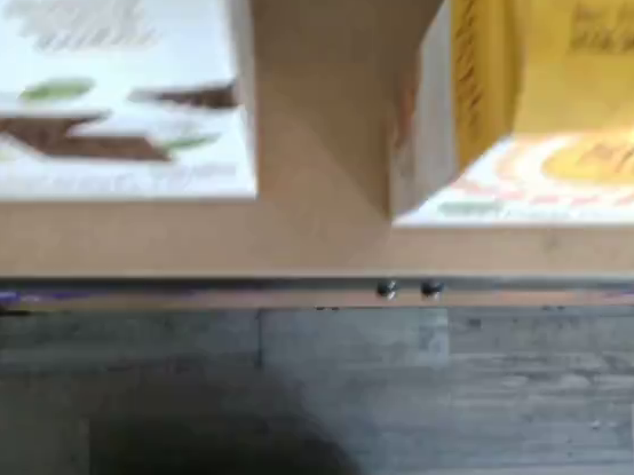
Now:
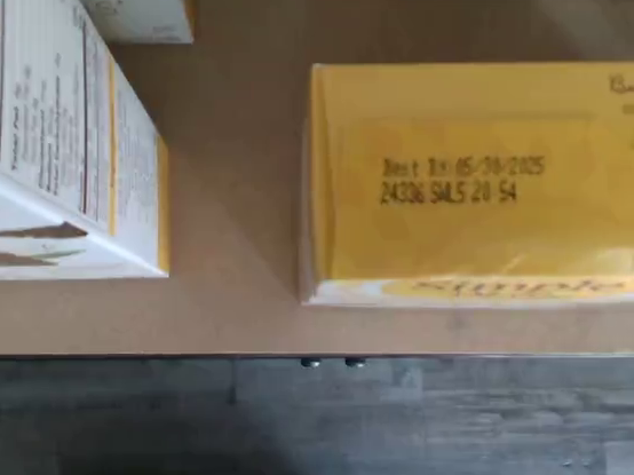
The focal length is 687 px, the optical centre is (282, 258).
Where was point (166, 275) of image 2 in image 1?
[254, 197]
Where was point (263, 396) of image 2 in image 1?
[291, 359]
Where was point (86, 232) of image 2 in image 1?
[238, 103]
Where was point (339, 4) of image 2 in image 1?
out of view
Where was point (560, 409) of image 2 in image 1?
[587, 371]
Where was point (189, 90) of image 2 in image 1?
[276, 6]
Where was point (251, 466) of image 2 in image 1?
[279, 428]
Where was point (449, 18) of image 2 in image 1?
out of view
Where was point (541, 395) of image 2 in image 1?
[569, 358]
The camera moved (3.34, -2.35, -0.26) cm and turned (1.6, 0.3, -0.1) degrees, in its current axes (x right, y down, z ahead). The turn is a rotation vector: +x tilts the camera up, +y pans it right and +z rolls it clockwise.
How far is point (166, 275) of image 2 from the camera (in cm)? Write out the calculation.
In image 1: (254, 197)
Lens distortion: small
With the camera's turn undone = (254, 197) rotated by (-1.6, -0.3, 0.1) degrees = (251, 216)
Parallax in x = 251 - 166 = 85 px
Pixels from centre = 251 - 282 = -31 px
Depth = (focal length · move right - pixels from centre · move ahead) / parallax = (687 · 3.34 - (-31) · (-0.26)) / 85 = (2294.58 - 8.06) / 85 = 2286.52 / 85 = 26.9 cm
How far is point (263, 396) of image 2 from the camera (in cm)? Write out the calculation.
In image 1: (291, 359)
Lens distortion: small
With the camera's turn undone = (291, 359) rotated by (-1.6, -0.3, 0.1) degrees = (287, 379)
Parallax in x = 287 - 263 = 24 px
Pixels from centre = 287 - 282 = 5 px
Depth = (focal length · move right - pixels from centre · move ahead) / parallax = (687 · 3.34 - 5 · (-0.26)) / 24 = (2294.58 - (-1.3)) / 24 = 2295.88 / 24 = 95.7 cm
